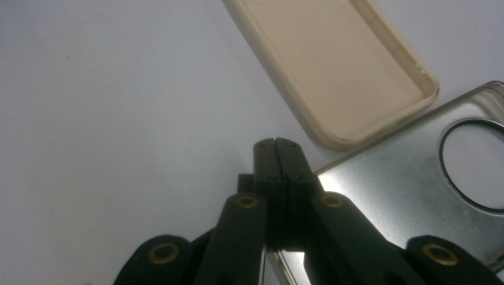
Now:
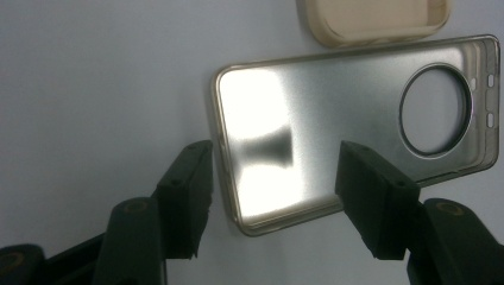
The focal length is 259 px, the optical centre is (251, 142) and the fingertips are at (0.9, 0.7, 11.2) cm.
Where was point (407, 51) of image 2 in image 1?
[420, 124]
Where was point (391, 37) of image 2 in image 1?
[396, 120]
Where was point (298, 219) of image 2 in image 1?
out of view
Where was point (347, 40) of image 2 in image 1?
[357, 141]
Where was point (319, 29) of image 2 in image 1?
[330, 141]
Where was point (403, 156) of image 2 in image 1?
[481, 221]
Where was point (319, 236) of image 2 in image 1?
out of view
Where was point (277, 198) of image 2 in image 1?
out of view
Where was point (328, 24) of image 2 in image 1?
[335, 135]
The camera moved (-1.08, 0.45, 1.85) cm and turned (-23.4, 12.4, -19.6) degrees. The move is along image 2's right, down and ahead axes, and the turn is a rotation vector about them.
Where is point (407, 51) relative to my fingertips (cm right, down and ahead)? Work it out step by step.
Same point in image 1: (420, 124)
Lens distortion: small
Corrected for the turn = (420, 124) rotated by (23.4, -12.4, 19.6) degrees = (372, 68)
Disparity in x = 372 - 407 = -35 px
Pixels from centre = 372 - 251 = 121 px
Depth = (focal length × move right - pixels from centre × move ahead) / disparity = (259 × (-1.08) - 121 × 1.85) / (-35) = (-279.72 - 223.85) / (-35) = -503.57 / (-35) = 14.4 cm
Right of the camera = (x - centre x) × depth / focal length = (407 - 251) × 14.4 / 259 = 8.7 cm
Down from the camera = (y - centre y) × depth / focal length = (51 - 142) × 14.4 / 259 = -5.1 cm
From the fingertips = (right, down, depth) - fingertips = (8.7, -5.1, 14.4) - (0.9, 0.7, 11.2) = (7.8, -5.8, 3.2) cm
Is that point where the fingertips would close? no
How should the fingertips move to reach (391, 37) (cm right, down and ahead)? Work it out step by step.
Same point in image 1: (396, 120)
Lens distortion: small
Corrected for the turn = (396, 120) rotated by (23.4, -12.4, 19.6) degrees = (355, 56)
Disparity in x = 355 - 391 = -36 px
Pixels from centre = 355 - 251 = 104 px
Depth = (focal length × move right - pixels from centre × move ahead) / disparity = (259 × (-1.08) - 104 × 1.85) / (-36) = (-279.72 - 192.4) / (-36) = -472.12 / (-36) = 13.1 cm
Right of the camera = (x - centre x) × depth / focal length = (391 - 251) × 13.1 / 259 = 7.1 cm
Down from the camera = (y - centre y) × depth / focal length = (37 - 142) × 13.1 / 259 = -5.3 cm
From the fingertips = (right, down, depth) - fingertips = (7.1, -5.3, 13.1) - (0.9, 0.7, 11.2) = (6.2, -6.0, 1.9) cm
Is that point where the fingertips would close? no
